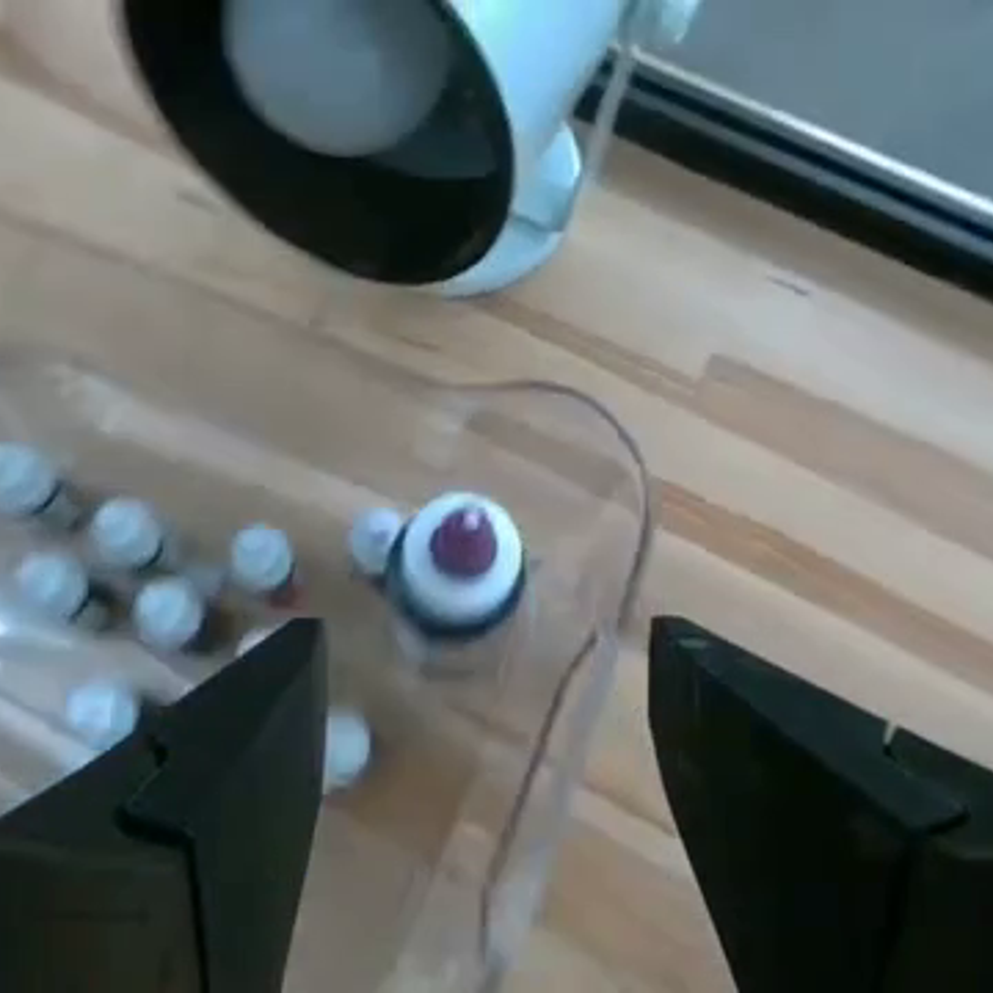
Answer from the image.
Query: Tell me the sideways distance I'd have to cover to line up with the white cap at (125, 525). (in centimetres) Number only. Count right as positive.
Result: -10
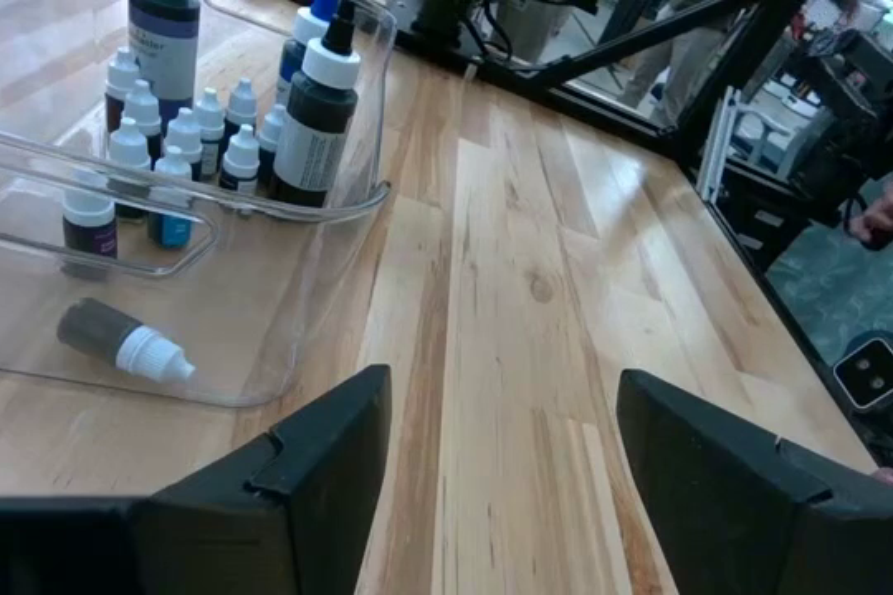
Query: Tell me the sideways distance I'd have to cover to line up with the white-capped bottle at (207, 108). (in centimetres) Number only. Use signs: + is right.
Result: -15
